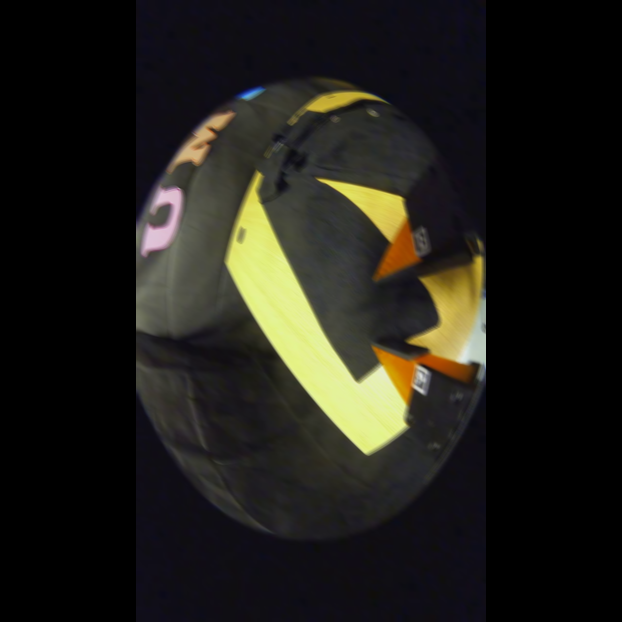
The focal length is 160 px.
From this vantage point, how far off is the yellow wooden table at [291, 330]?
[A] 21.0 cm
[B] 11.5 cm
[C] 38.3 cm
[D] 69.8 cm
A
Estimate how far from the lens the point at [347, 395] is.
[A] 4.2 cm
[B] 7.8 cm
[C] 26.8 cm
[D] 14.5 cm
D
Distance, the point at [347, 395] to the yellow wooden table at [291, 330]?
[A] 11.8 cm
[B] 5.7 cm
A
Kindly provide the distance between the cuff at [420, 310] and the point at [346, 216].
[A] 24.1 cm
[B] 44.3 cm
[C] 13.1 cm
C
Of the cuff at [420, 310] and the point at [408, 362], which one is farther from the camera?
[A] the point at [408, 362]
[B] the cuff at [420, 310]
B
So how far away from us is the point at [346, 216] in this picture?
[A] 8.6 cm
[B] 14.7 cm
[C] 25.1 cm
B
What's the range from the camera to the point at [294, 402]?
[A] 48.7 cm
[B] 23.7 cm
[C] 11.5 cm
A
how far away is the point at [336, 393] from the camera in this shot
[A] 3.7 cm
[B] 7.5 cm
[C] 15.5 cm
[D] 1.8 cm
C
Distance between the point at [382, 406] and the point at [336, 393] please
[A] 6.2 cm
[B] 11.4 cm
A
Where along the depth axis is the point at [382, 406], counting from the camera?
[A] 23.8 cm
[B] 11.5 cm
B
